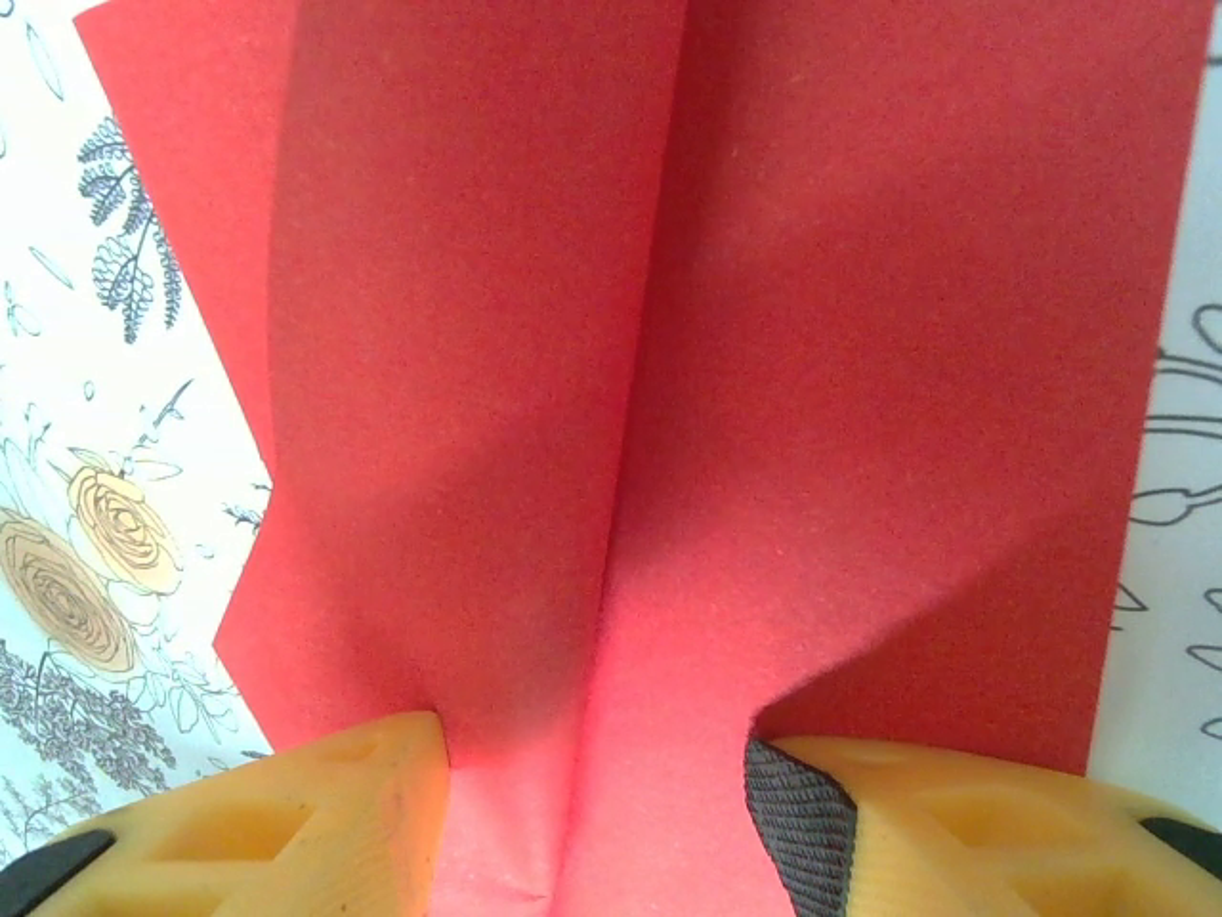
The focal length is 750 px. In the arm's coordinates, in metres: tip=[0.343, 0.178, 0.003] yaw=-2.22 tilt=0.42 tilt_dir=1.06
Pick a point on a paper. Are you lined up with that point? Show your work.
Paper: at (134, 476)
Spot straight below the gripper: (630, 734)
Gap right in the image: about -0.087 m
Gap up in the image: about 0.018 m
Image right, in the arm's axes = (cos(yaw), sin(yaw)) = (cos(-2.22), sin(-2.22)) = (-0.605, -0.797)
Image up, in the arm's axes = (-sin(yaw), cos(yaw)) = (0.797, -0.605)
Move = gap right * image right + gap up * image up = -0.087 * (-0.605, -0.797) + 0.018 * (0.797, -0.605) = (0.067, 0.058) m
Target = tip + move = (0.343, 0.178) + (0.067, 0.058) = (0.410, 0.236) m
Distance to move = sqrt(0.067^2 + 0.058^2) = 0.089 m
Lined up (within 0.02 m)? 0.089 >= 0.02, so no
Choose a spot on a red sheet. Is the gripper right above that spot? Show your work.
Red sheet: at (919, 214)
Spot straight below the gripper: (630, 734)
Gap right in the image: about 0.025 m
Gap up in the image: about 0.065 m
Image right, in the arm's axes = (cos(yaw), sin(yaw)) = (cos(-2.22), sin(-2.22)) = (-0.605, -0.797)
Image up, in the arm's axes = (-sin(yaw), cos(yaw)) = (0.797, -0.605)
Move = gap right * image right + gap up * image up = 0.025 * (-0.605, -0.797) + 0.065 * (0.797, -0.605) = (0.037, -0.059) m
Target = tip + move = (0.343, 0.178) + (0.037, -0.059) = (0.380, 0.119) m
Distance to move = sqrt(0.037^2 + (-0.059)^2) = 0.070 m
Lined up (within 0.02 m)? 0.070 >= 0.02, so no
